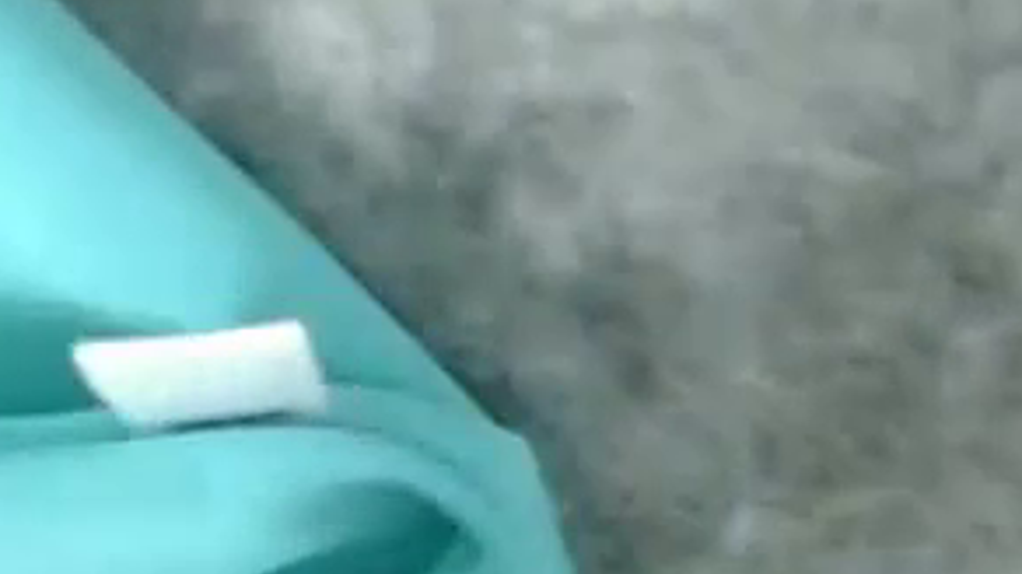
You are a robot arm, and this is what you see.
### What's the end-to-end length of the white tag in cm? Roughly is fine. Tell me briefly.
Tip to tip, the white tag measures about 2 centimeters.

